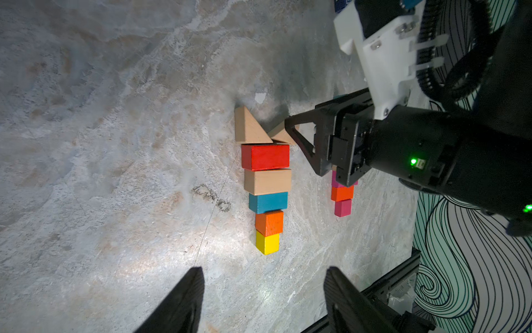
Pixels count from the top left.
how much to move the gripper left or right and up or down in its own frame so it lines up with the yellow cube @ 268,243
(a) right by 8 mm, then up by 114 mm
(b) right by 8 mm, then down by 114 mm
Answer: (b)
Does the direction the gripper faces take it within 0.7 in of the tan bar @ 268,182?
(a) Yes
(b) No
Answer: (b)
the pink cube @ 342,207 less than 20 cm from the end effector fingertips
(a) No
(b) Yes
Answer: (a)
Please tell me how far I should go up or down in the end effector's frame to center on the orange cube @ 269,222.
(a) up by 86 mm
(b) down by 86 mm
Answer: (b)
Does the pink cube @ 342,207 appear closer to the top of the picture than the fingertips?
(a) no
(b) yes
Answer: (b)
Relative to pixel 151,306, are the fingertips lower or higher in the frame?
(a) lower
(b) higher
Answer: (b)
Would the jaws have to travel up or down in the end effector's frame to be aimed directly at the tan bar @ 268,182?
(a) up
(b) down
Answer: (b)
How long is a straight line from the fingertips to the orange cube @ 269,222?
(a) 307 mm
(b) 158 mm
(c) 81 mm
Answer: (b)
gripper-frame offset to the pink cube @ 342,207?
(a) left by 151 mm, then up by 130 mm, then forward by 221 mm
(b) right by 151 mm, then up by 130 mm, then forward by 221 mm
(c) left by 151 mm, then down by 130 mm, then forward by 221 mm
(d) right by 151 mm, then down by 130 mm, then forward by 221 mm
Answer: (d)
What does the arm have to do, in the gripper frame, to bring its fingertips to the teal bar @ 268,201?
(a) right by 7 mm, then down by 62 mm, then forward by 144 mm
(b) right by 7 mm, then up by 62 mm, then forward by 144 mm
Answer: (a)
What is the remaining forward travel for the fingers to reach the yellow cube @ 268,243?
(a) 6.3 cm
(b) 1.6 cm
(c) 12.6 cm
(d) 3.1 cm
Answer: (c)
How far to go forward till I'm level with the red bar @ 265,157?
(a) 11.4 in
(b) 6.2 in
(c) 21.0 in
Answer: (b)
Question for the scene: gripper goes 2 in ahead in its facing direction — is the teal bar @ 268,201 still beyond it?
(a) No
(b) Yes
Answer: (b)
